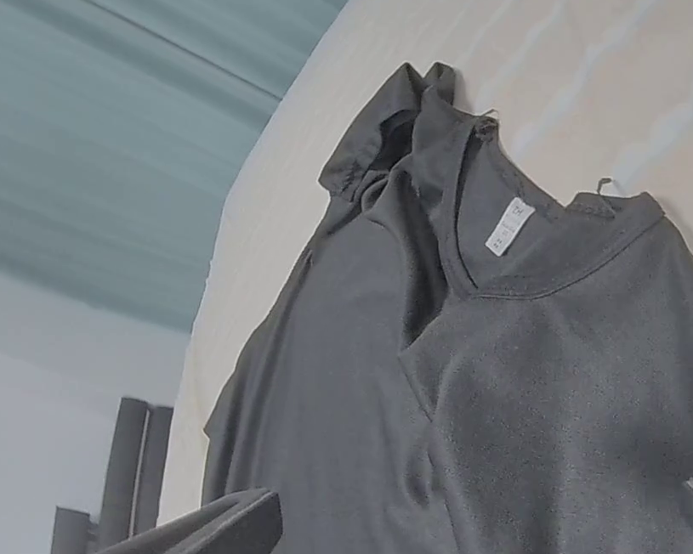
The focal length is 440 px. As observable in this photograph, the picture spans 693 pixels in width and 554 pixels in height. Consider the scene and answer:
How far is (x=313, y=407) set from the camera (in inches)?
13.99

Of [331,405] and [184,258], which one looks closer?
[331,405]

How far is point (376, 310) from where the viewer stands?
317mm

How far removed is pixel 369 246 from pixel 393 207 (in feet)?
0.200

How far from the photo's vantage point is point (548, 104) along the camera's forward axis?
0.737 ft

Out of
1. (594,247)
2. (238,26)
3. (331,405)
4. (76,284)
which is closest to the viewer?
(594,247)

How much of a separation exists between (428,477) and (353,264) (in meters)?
0.205

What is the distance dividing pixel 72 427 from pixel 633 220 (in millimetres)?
2867

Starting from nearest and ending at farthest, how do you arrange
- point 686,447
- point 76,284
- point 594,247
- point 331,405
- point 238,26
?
1. point 686,447
2. point 594,247
3. point 331,405
4. point 238,26
5. point 76,284

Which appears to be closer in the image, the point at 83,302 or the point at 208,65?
the point at 208,65

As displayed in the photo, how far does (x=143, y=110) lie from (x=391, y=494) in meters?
1.850

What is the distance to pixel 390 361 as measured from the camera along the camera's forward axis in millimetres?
277

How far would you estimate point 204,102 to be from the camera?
1.675 meters

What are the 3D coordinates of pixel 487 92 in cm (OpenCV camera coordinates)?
(9.5, -13.2, 28.7)

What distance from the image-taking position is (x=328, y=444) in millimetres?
313

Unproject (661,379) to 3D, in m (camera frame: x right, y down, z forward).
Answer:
(0.102, 0.035, 0.119)

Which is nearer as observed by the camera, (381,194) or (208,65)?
(381,194)

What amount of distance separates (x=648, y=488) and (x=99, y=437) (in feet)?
9.255

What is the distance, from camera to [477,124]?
26.5cm

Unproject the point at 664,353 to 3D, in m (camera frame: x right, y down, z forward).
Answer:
(0.105, 0.027, 0.120)

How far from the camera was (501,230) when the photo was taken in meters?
0.225

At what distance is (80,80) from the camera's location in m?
1.580

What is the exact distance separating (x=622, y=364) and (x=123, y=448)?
2556 millimetres
